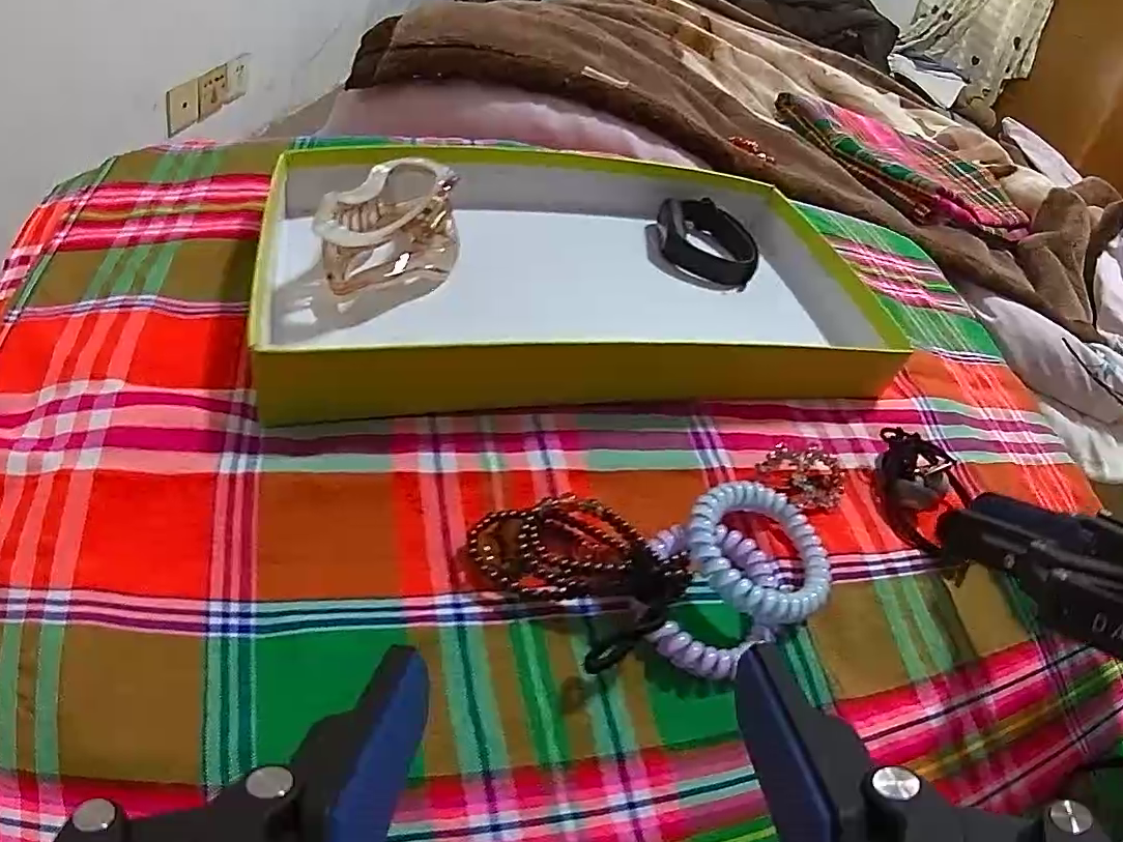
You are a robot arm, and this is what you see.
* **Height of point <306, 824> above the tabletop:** 3.0 in
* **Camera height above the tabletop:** 6.4 in
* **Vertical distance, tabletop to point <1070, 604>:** 2.3 in
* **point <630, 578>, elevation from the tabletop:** 0.6 in
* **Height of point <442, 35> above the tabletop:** 0.9 in
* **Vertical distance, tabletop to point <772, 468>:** 0.0 in
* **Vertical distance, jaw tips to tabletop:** 1.6 in
